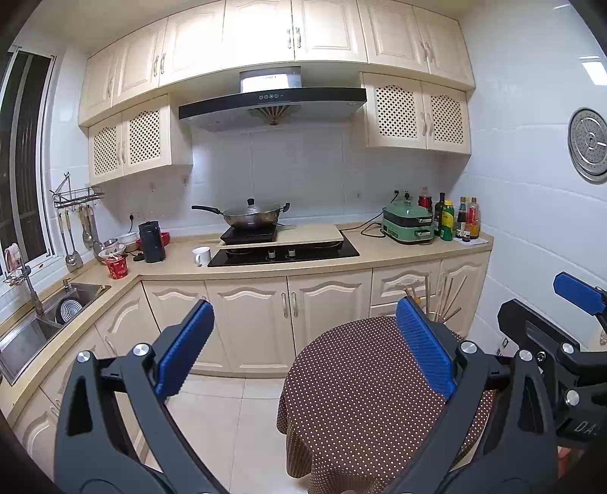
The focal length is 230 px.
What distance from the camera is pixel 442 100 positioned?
1.071 metres

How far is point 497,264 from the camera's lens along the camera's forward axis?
1027 mm

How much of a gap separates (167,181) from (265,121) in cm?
83.7

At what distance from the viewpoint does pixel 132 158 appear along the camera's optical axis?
1.079 metres

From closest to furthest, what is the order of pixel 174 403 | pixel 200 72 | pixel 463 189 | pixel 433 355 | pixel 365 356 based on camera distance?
pixel 433 355
pixel 365 356
pixel 200 72
pixel 174 403
pixel 463 189

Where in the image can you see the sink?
(46, 315)

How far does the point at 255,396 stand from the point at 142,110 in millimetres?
1823

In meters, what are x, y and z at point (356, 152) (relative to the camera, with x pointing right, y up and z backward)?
(0.337, 0.538, -1.454)

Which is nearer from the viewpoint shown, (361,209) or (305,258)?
(305,258)

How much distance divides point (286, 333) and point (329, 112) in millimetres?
1201

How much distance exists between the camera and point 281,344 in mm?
1158

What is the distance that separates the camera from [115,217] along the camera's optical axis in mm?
1401

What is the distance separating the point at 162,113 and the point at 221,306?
111.9 cm

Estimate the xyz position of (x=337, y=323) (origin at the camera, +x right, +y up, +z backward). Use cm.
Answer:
(16.8, -45.8, -113.5)

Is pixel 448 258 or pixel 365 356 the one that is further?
pixel 448 258

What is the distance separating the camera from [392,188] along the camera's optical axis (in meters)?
1.517

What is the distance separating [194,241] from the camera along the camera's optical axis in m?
1.490

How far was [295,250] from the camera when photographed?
47.28 inches
